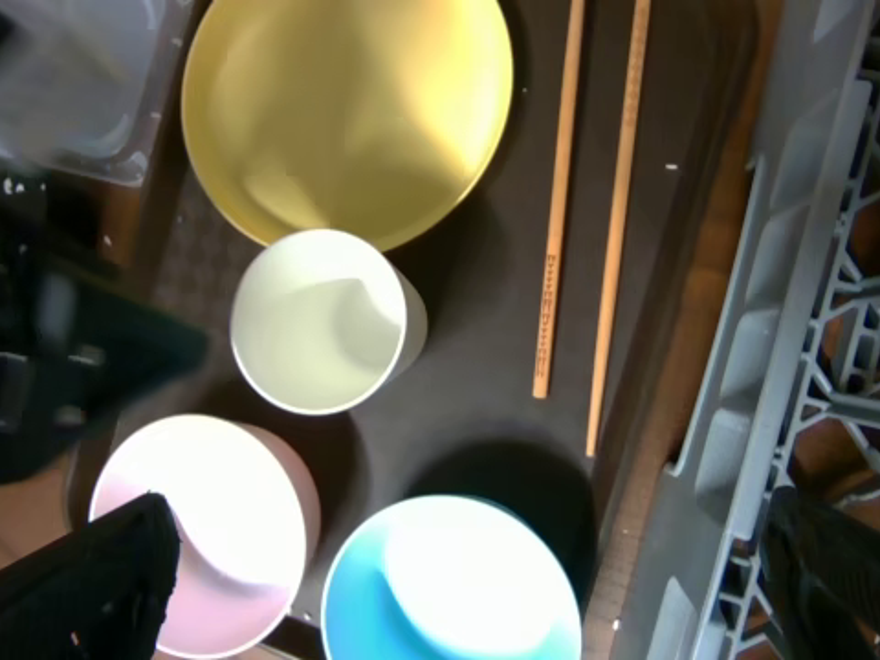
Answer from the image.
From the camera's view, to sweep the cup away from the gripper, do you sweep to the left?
yes

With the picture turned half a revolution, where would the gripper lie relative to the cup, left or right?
left

